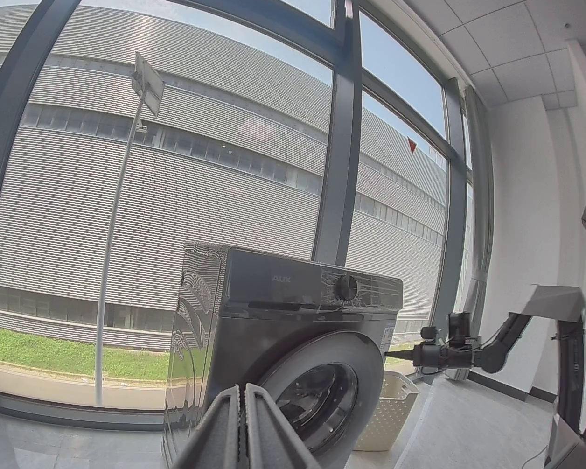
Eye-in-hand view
Q: Taking depth into account, what's the distance between pixel (135, 263) and pixel (447, 280) in mm?
A: 2410
Q: How far away does pixel (135, 263) sit from the point where this was shot in mm?
A: 795
Q: I'd like the distance from the camera to pixel (196, 67). Give it in mm.
A: 944
Q: Say which is more distant from the camera: pixel (313, 153) or pixel (228, 174).
A: pixel (313, 153)
Q: How much farther away does pixel (75, 376) sit than pixel (301, 275) in mm?
A: 122
Q: What distance is pixel (447, 280) from the camera at in mm?
A: 2075
